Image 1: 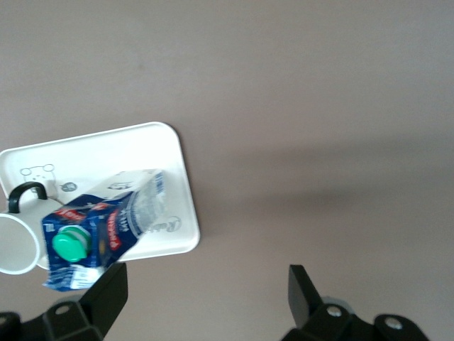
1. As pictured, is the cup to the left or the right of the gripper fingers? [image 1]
Left.
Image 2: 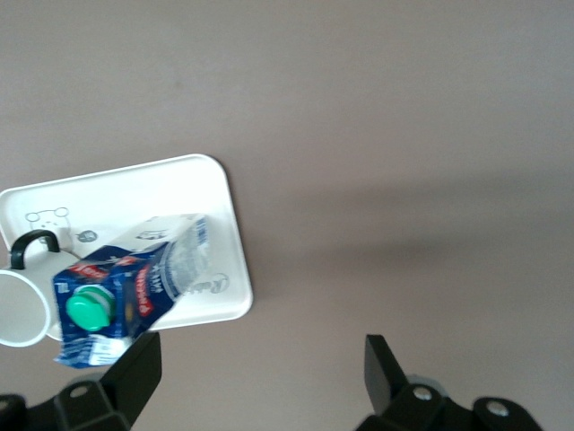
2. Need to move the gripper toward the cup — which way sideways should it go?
Left.
